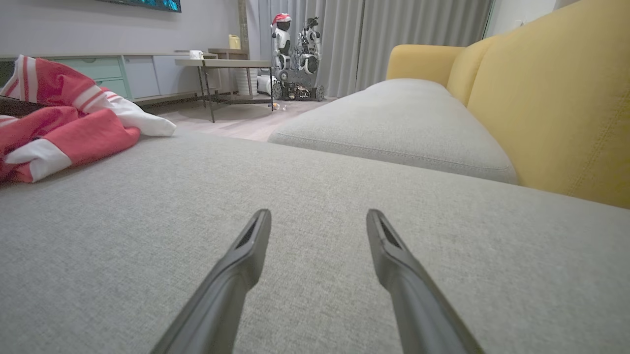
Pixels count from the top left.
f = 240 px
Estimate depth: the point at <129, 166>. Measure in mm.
About 257mm.
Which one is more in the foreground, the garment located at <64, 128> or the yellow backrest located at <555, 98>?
The closer one is the garment.
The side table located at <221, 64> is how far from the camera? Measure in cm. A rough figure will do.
Roughly 182cm.
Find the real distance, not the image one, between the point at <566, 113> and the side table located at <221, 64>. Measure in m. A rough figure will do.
I'd say 2.03m.
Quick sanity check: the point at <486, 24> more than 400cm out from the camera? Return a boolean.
false
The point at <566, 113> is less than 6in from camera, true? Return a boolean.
false
